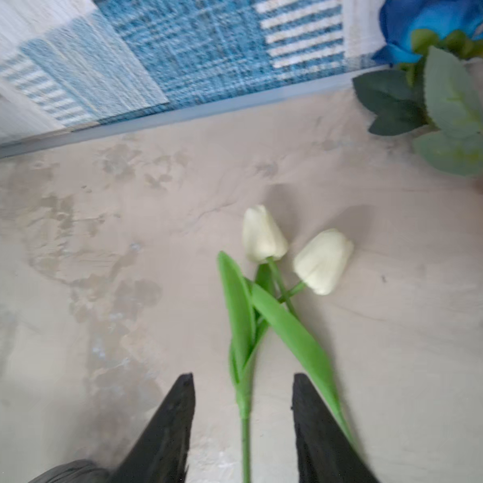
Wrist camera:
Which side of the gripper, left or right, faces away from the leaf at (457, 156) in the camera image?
left

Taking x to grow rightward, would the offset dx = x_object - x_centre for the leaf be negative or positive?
positive

